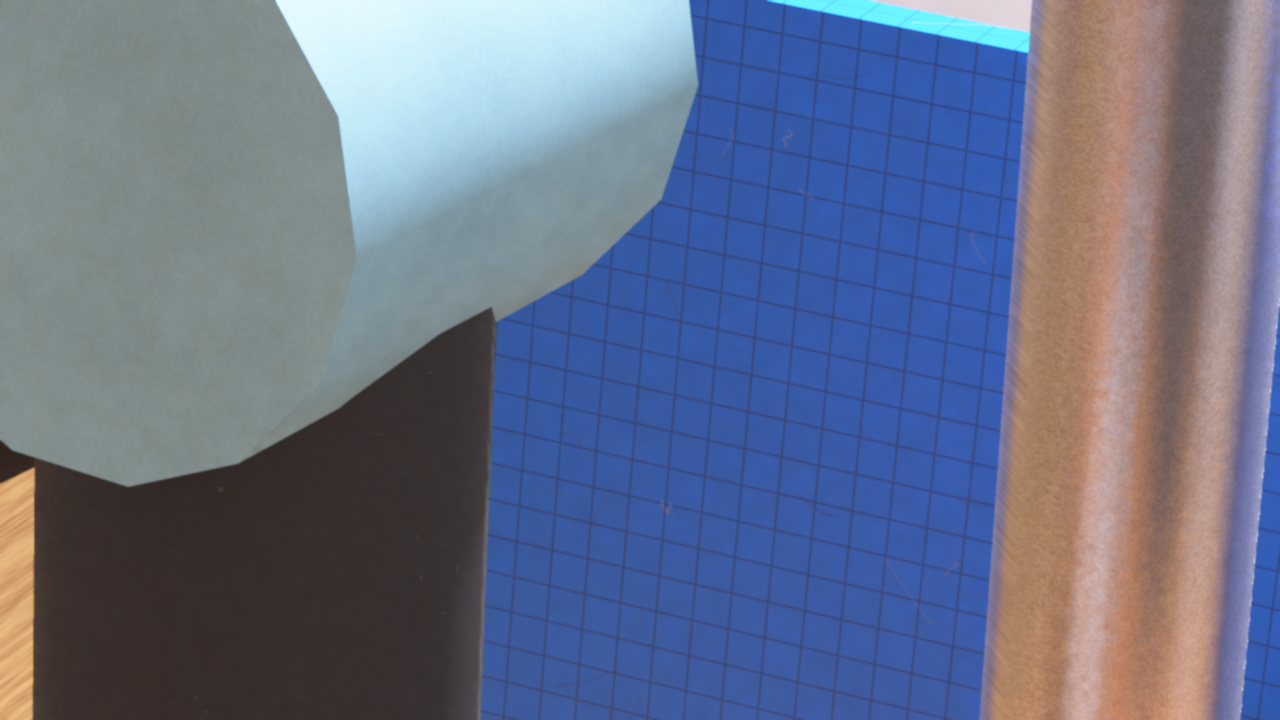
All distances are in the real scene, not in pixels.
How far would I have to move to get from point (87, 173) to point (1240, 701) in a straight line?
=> 0.78 m
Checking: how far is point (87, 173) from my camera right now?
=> 0.80 m
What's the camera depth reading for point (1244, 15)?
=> 1.44 m
